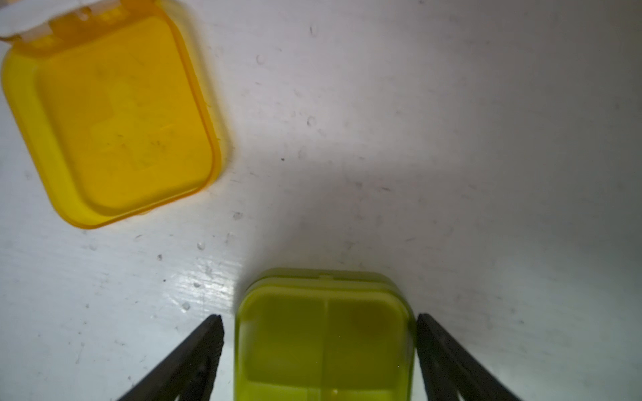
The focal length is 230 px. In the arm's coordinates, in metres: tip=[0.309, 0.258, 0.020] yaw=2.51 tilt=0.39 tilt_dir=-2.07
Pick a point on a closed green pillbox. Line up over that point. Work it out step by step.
Closed green pillbox: at (324, 340)
Spot straight below the gripper: (320, 326)
Gap right in the image ≈ 0.002 m
Gap up in the image ≈ 0.001 m
Image right, in the arm's axes = (cos(yaw), sin(yaw)) = (cos(2.51), sin(2.51)) = (-0.807, 0.590)
Image up, in the arm's axes = (-sin(yaw), cos(yaw)) = (-0.590, -0.807)
Move = gap right × image right + gap up × image up = 0.002 × (-0.807, 0.590) + 0.001 × (-0.590, -0.807) = (-0.002, 0.000) m
Goal = tip + move = (0.309, 0.258) + (-0.002, 0.000) = (0.307, 0.258) m
Length of the move = √((-0.002)² + 0.000²) = 0.002 m
Lined up already (within 0.02 m)? 0.002 < 0.02, so yes
